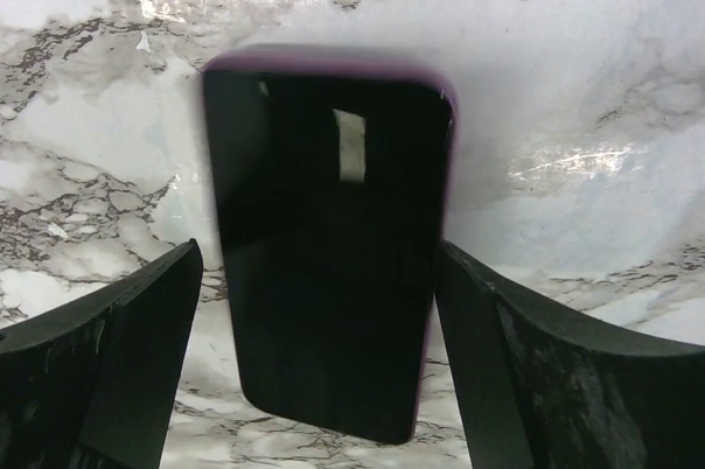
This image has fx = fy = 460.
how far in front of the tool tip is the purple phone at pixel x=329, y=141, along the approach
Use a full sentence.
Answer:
The remaining forward travel before the fingers are even with the purple phone at pixel x=329, y=141 is 1.1 centimetres.
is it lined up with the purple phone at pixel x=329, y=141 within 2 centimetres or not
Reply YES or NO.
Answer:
NO.
